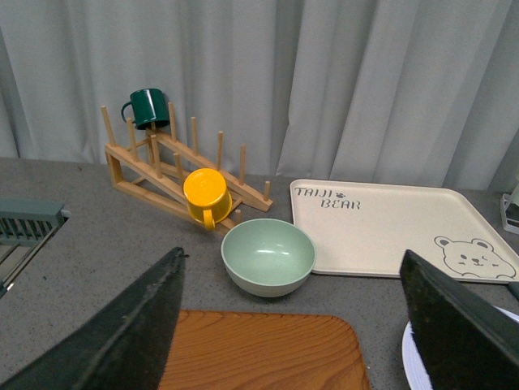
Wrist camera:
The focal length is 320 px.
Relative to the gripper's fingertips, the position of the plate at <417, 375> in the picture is lower.
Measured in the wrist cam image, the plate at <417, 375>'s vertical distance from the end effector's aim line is 0.270 meters down.
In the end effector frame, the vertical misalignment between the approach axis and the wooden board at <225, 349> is 0.274 meters down.
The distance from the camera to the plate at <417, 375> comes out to 0.345 meters.
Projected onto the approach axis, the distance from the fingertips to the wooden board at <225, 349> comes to 0.161 meters.
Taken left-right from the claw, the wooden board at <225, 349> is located 0.049 meters to the left.
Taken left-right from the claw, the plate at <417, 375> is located 0.160 meters to the right.
